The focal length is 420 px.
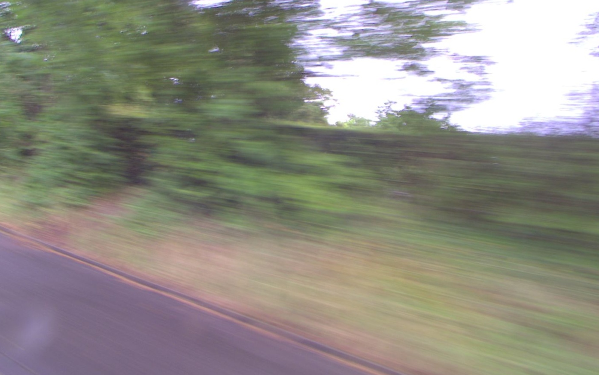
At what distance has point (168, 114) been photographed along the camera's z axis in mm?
6085

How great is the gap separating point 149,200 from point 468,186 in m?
4.79

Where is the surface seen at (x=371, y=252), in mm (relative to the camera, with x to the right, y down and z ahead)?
(783, 684, 4731)

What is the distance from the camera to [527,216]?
4326mm

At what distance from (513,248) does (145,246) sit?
4.49 metres

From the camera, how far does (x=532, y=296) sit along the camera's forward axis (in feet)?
12.8

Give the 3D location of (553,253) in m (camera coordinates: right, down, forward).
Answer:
(2.46, 0.62, 4.29)

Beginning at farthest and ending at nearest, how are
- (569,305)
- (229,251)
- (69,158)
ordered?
1. (69,158)
2. (229,251)
3. (569,305)

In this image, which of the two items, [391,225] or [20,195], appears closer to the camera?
[391,225]

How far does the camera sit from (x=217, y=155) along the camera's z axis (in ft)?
18.8

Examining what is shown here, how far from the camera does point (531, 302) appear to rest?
3824 mm

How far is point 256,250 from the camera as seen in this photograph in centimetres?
508

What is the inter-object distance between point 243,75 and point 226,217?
5.36 ft

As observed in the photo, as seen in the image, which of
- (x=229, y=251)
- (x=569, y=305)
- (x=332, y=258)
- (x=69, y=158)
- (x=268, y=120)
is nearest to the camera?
(x=569, y=305)

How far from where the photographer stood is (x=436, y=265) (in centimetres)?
442

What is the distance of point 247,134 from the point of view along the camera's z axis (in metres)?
5.25

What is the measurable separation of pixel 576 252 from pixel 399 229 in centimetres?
167

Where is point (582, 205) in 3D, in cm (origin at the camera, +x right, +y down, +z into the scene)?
(255, 16, 400)

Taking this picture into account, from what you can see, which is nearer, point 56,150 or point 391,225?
point 391,225

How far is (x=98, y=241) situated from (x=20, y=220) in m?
2.27

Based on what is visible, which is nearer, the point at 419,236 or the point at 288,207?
the point at 419,236

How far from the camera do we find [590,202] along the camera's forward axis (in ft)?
12.7

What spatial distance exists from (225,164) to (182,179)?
0.64 metres
